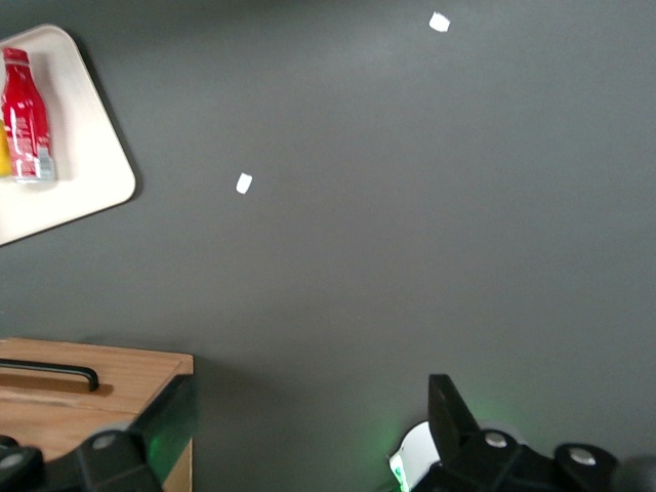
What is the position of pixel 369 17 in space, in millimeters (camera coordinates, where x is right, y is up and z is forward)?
(53, 331, 568)

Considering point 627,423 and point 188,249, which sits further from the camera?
point 627,423

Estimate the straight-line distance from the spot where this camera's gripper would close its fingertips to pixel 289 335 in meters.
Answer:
0.528

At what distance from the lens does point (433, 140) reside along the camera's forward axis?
60.3 cm

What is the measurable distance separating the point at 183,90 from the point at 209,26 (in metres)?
0.100

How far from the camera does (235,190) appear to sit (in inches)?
24.47

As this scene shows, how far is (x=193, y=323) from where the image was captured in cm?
66.5

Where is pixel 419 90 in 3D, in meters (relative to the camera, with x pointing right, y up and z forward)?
(0.130, 0.233, 0.588)

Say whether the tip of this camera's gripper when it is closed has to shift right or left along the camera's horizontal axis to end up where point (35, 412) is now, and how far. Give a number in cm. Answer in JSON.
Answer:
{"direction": "left", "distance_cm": 35.9}

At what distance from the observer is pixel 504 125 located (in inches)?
23.55

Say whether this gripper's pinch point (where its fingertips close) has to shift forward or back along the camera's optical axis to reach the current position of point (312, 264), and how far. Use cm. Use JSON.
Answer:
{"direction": "forward", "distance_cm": 49.0}

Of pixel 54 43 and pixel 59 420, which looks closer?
pixel 59 420

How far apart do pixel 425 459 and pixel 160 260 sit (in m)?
0.548

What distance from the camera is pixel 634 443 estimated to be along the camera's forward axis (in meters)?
0.712

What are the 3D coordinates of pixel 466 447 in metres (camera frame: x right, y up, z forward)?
(0.032, -0.049, 0.095)

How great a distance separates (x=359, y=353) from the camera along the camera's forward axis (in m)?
0.675

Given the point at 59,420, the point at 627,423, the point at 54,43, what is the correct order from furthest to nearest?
the point at 627,423, the point at 54,43, the point at 59,420

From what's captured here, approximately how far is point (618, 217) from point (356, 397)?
525 millimetres

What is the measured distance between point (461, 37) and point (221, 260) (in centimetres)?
50.0

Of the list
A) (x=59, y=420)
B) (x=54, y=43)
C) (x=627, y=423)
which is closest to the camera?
(x=59, y=420)

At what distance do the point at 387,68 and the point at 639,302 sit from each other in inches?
22.33

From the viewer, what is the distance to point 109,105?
59.5cm

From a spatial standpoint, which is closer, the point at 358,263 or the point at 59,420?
the point at 59,420

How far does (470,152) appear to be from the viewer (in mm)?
606

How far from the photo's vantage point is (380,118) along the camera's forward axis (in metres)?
0.596

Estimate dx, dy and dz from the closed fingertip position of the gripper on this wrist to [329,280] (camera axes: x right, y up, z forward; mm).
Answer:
(5, -2, 495)

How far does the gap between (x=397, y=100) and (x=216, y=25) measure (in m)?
0.287
